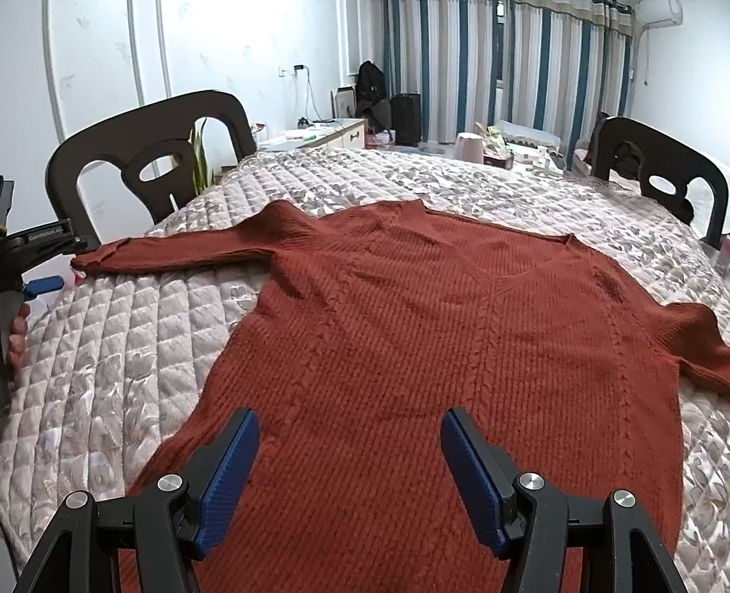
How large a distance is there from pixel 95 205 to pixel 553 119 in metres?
4.375

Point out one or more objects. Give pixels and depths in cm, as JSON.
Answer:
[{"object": "rust-red knit V-neck sweater", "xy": [434, 354], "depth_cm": 21.4}, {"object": "quilted table cover", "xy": [128, 343], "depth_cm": 23.2}]

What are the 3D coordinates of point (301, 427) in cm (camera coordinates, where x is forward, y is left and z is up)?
(17.2, 3.4, -7.0)

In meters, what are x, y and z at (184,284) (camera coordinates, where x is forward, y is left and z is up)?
(0.297, 0.172, 0.015)

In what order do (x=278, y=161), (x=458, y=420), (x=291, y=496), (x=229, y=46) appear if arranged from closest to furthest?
1. (x=458, y=420)
2. (x=291, y=496)
3. (x=278, y=161)
4. (x=229, y=46)

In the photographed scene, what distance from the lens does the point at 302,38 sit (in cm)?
222.6

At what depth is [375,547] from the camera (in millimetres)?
119

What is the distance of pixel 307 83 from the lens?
2.470 meters

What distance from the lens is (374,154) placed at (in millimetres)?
636

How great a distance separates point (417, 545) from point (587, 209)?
53.5cm

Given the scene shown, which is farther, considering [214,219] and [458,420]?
[214,219]

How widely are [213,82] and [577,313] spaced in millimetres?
2095

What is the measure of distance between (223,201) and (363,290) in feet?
1.028

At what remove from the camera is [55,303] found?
277 mm

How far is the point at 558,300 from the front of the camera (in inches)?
10.29

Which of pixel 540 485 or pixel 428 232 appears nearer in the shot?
pixel 540 485

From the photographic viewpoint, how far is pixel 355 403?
0.184m

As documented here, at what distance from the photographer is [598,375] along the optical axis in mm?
194
